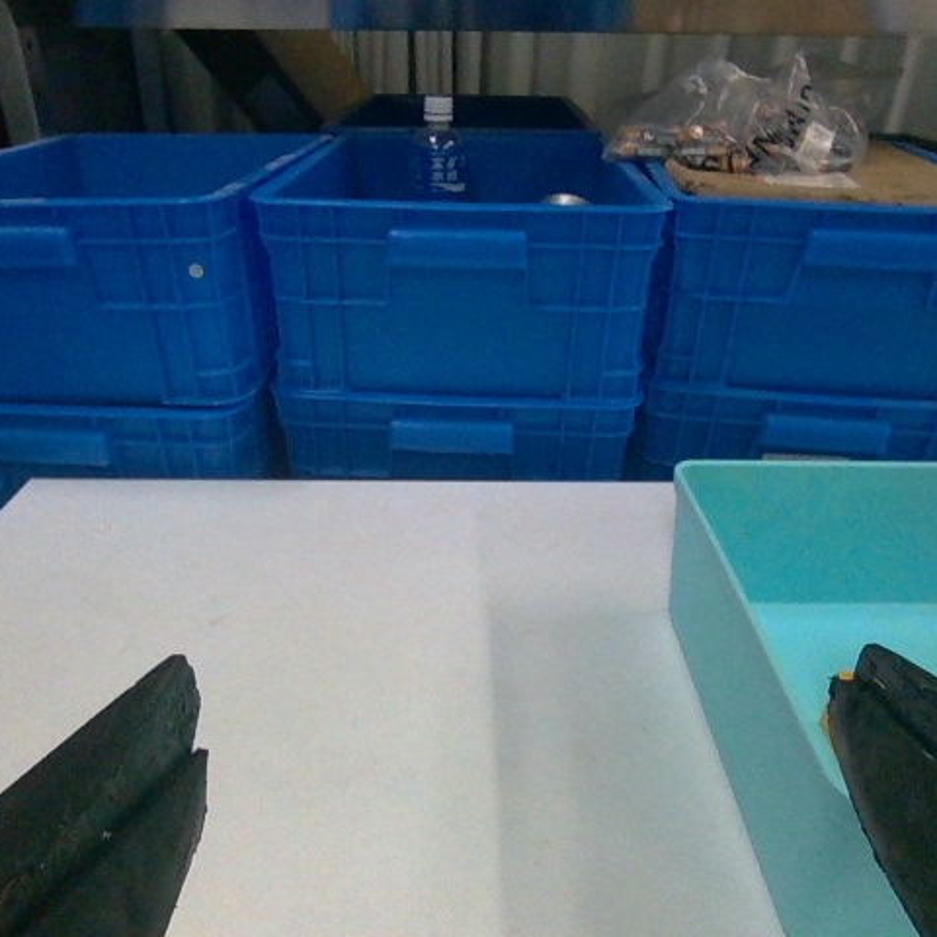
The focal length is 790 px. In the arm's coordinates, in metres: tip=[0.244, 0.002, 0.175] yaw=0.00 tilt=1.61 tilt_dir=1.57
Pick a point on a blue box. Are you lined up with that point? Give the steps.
Blue box: pixel (731, 588)
Going straight down, the gripper lands: below the picture
Error right in the picture ~ 0.116 m
Error up in the picture ~ 0.216 m
Picture right, in the arm's axes = (cos(yaw), sin(yaw)) = (cos(0.00), sin(0.00)) = (1.000, 0.000)
Picture up, in the arm's axes = (-sin(yaw), cos(yaw)) = (0.000, 1.000)
Move = error right * picture right + error up * picture up = 0.116 * (1.000, 0.000) + 0.216 * (0.000, 1.000) = (0.116, 0.216) m
New position = tip + move = (0.244, 0.002) + (0.116, 0.216) = (0.360, 0.218) m
Distance to move = sqrt(0.116**2 + 0.216**2) = 0.245 m
Lined up (within 0.02 m)? 0.245 >= 0.02, so no
